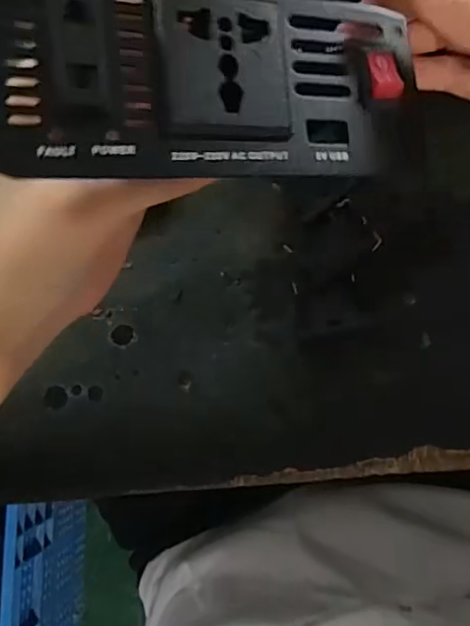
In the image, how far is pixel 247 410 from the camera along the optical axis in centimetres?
26.9

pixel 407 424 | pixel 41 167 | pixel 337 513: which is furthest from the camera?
pixel 337 513

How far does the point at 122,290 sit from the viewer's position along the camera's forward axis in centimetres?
28.4

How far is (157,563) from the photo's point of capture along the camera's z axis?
0.430 metres

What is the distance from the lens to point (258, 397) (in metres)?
0.269

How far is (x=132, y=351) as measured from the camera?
278 millimetres

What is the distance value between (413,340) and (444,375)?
21 millimetres

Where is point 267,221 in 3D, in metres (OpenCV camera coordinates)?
(0.016, -0.046, 0.280)

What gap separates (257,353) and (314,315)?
0.109 ft

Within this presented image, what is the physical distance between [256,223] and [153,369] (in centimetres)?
8.9

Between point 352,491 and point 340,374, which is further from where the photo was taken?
point 352,491

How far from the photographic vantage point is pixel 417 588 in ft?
1.094

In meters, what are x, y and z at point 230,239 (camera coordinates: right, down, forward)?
(-0.002, -0.038, 0.284)

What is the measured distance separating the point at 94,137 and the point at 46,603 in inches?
32.87

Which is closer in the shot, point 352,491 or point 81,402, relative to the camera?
point 81,402

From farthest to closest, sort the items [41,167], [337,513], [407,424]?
[337,513] > [407,424] > [41,167]

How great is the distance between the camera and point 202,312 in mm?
279

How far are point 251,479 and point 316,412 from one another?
4.3 cm

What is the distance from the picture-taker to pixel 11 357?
0.221 metres

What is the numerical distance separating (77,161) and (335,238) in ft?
0.498

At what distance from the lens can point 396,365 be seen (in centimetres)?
26.2

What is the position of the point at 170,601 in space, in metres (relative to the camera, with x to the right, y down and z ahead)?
(-0.045, 0.201, 0.404)
